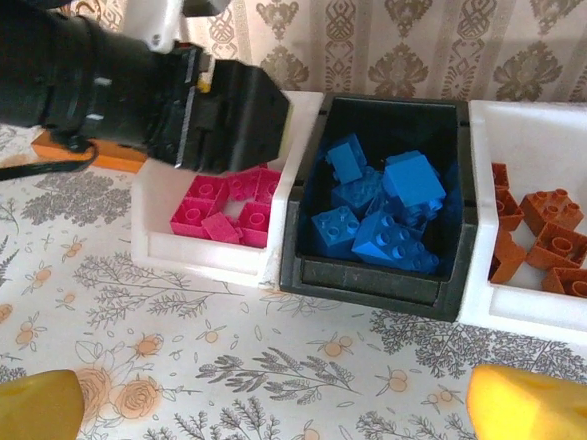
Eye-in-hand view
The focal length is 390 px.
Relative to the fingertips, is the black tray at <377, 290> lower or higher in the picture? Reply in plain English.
In the picture, the black tray at <377, 290> appears higher than the fingertips.
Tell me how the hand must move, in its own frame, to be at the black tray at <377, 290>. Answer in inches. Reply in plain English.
In the gripper frame, the offset from the fingertips to the black tray at <377, 290> is 2.9 inches to the right, 2.8 inches down and 6.1 inches forward.
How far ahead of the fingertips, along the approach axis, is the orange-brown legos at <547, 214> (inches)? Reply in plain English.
The forward offset of the orange-brown legos at <547, 214> from the gripper's fingertips along the approach axis is 8.4 inches.
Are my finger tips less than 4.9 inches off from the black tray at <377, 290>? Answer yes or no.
no
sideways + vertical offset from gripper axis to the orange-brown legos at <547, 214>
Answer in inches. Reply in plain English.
The alignment correction needed for the orange-brown legos at <547, 214> in the gripper's frame is 8.7 inches to the right and 1.6 inches down.
